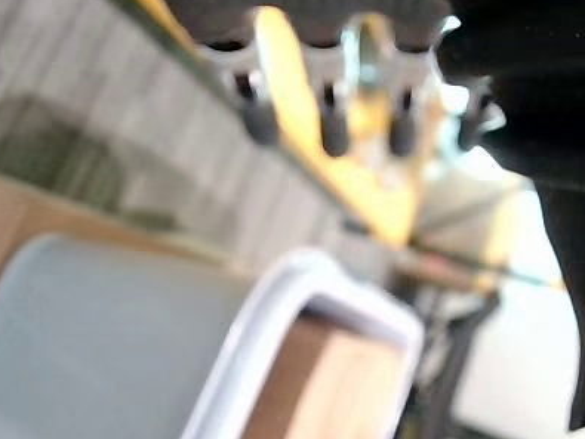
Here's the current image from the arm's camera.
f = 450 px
estimated depth of the surface at (104, 379): 0.33 m
the surface at (248, 398) depth from viewpoint: 0.28 m
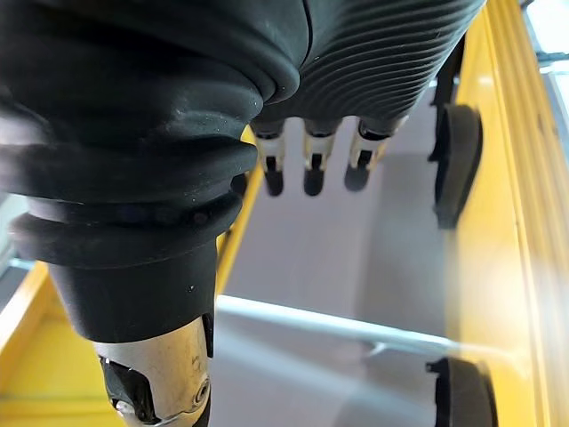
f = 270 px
estimated depth of the surface at (436, 63): 0.08 m
the surface at (197, 391) depth from viewpoint: 0.08 m
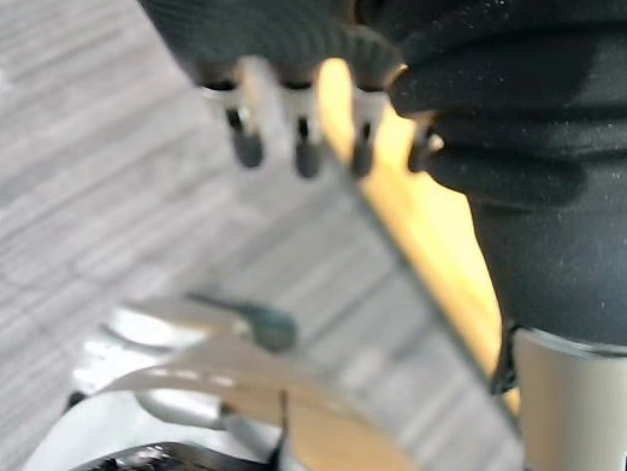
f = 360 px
estimated depth of the surface at (579, 235): 0.06 m
the surface at (268, 241) depth from viewpoint: 0.57 m
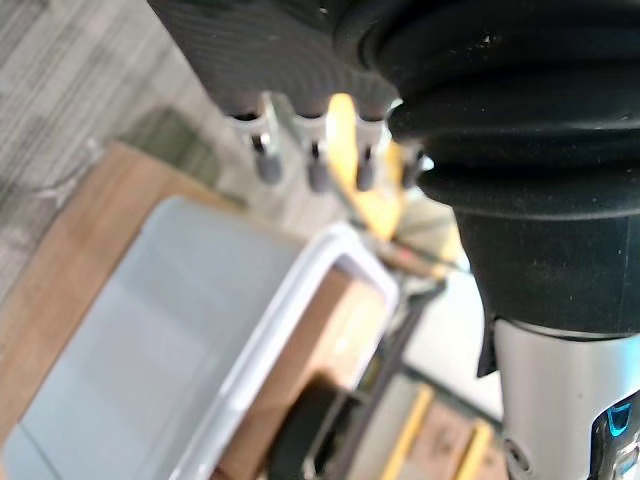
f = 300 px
estimated depth of the surface at (104, 269): 0.42 m
the surface at (55, 208) depth from viewpoint: 0.49 m
